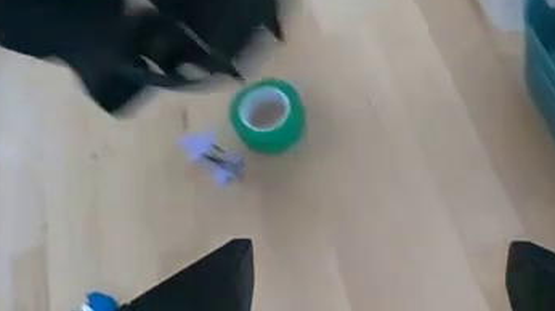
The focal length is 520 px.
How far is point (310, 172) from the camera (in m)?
0.439
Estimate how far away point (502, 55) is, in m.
0.458
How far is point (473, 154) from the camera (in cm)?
42.3
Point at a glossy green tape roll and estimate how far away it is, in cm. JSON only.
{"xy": [268, 113], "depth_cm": 45.4}
